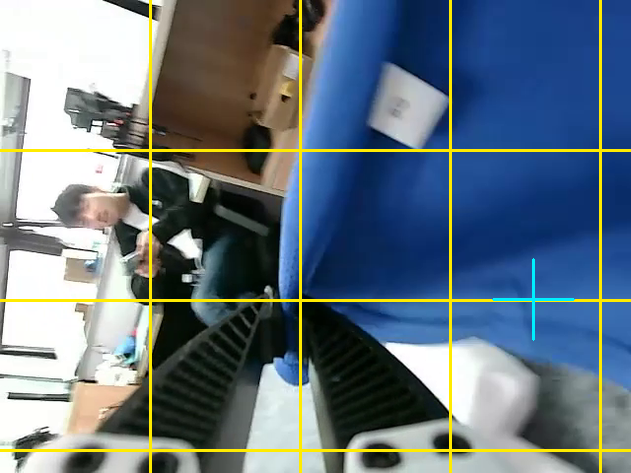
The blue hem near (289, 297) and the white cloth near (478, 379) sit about 21cm from each other.
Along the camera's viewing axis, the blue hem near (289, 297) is 13cm out.
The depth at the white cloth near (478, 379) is 29cm.
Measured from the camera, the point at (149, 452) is 7cm away.
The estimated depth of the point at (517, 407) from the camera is 26cm.
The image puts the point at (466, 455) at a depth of 7cm.
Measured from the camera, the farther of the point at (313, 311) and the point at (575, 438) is the point at (575, 438).
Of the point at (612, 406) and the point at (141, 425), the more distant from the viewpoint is the point at (612, 406).
